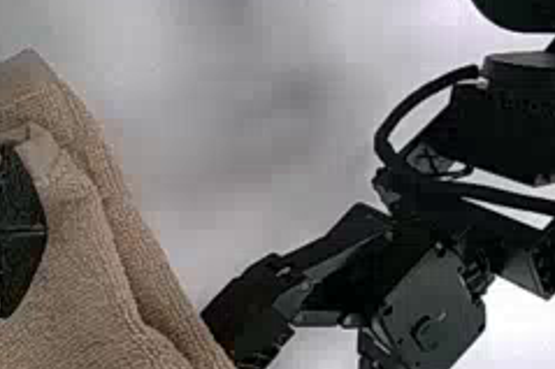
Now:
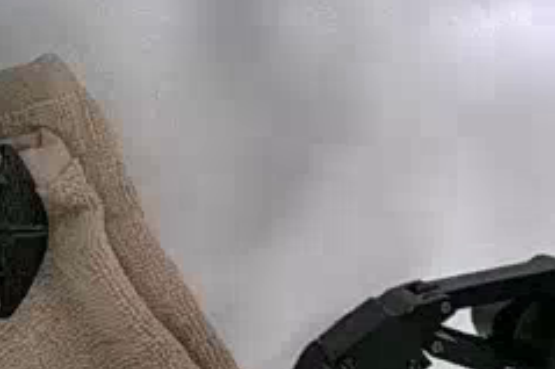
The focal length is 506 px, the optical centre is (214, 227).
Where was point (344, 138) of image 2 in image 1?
[313, 102]
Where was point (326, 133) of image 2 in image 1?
[296, 98]
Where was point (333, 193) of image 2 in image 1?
[304, 154]
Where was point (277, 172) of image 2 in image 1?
[251, 134]
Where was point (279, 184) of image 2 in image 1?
[254, 145]
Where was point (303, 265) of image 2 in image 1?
[277, 220]
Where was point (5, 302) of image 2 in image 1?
on the gripper
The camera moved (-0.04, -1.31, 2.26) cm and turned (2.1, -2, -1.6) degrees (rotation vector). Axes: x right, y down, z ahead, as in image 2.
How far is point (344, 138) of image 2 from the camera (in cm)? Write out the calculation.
In image 1: (313, 102)
Lens distortion: small
Without the rotation = (313, 102) rotated by (-2.1, 2, 1.6) degrees = (334, 124)
Disparity in y = 124 − 138 = -14 px
Pixels from centre = 124 − 227 = -103 px
Depth = (focal length × move down − pixels from centre × move ahead) / disparity = (506 × (-1.31) − (-103) × 2.26) / (-14) = (-662.86 − (-232.78)) / (-14) = -430.08 / (-14) = 30.7 cm
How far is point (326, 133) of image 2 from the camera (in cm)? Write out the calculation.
In image 1: (296, 98)
Lens distortion: small
Without the rotation = (296, 98) rotated by (-2.1, 2, 1.6) degrees = (317, 119)
Disparity in y = 119 − 133 = -14 px
Pixels from centre = 119 − 227 = -108 px
Depth = (focal length × move down − pixels from centre × move ahead) / disparity = (506 × (-1.31) − (-108) × 2.26) / (-14) = (-662.86 − (-244.08)) / (-14) = -418.78 / (-14) = 29.9 cm
